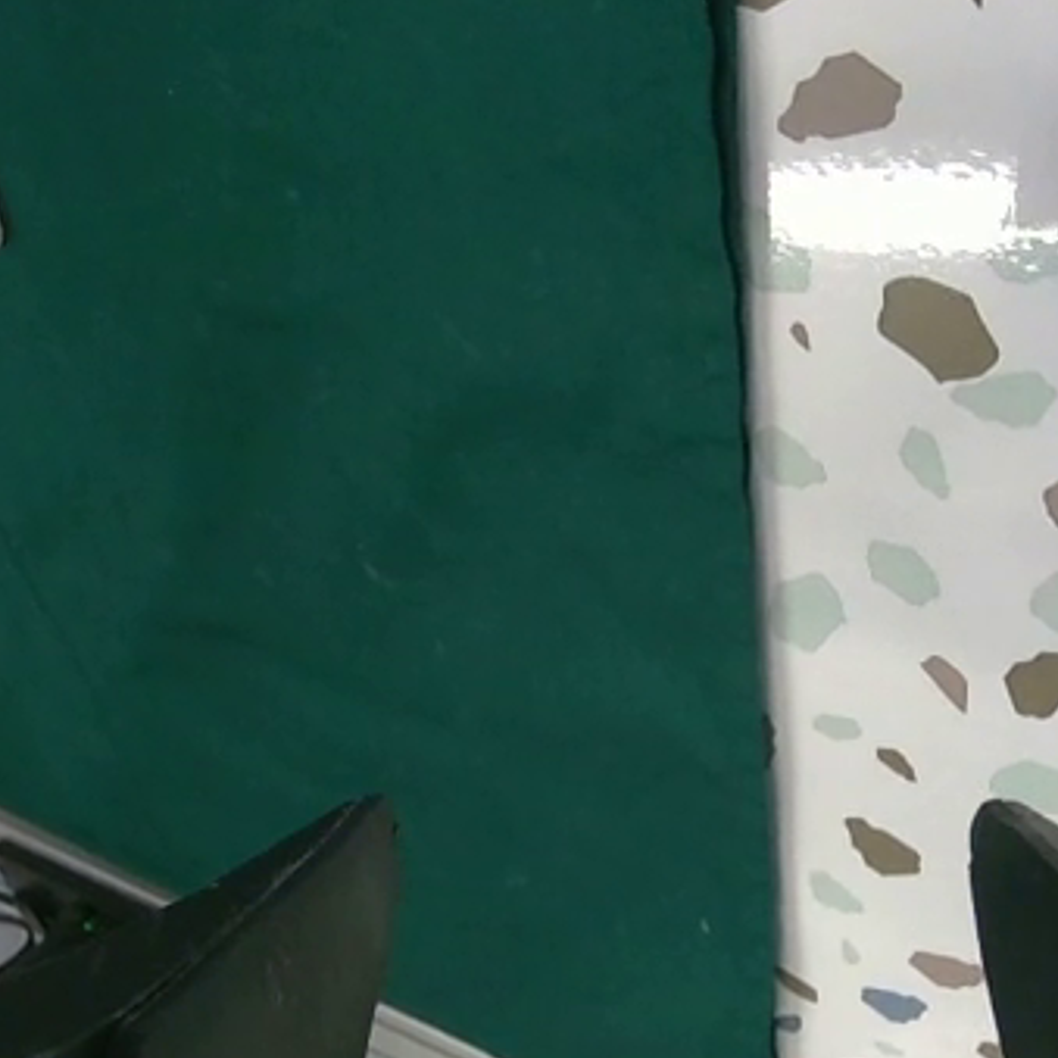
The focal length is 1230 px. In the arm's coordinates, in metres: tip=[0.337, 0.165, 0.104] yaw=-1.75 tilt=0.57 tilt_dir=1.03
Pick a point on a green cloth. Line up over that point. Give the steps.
Green cloth: at (226, 507)
Spot straight below the gripper: (969, 477)
Error right in the image: about -0.203 m
Error up in the image: about -0.068 m
Image right, in the arm's axes = (cos(yaw), sin(yaw)) = (cos(-1.75), sin(-1.75)) = (-0.178, -0.984)
Image up, in the arm's axes = (-sin(yaw), cos(yaw)) = (0.984, -0.178)
Move = error right * image right + error up * image up = -0.203 * (-0.178, -0.984) + (-0.068) * (0.984, -0.178) = (-0.031, 0.212) m
Goal = tip + move = (0.337, 0.165) + (-0.031, 0.212) = (0.306, 0.377) m
Distance to move = sqrt((-0.031)^2 + 0.212^2) = 0.214 m
Lined up before the move (within 0.02 m)? 0.214 >= 0.02, so no
